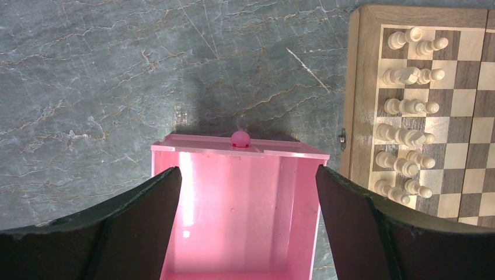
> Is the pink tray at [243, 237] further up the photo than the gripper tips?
No.
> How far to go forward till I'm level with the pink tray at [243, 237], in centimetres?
2.0 centimetres ahead.
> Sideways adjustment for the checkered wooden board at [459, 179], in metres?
0.250 metres to the right or so.
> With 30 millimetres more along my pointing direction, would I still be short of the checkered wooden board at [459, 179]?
yes
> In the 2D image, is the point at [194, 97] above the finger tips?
Yes.
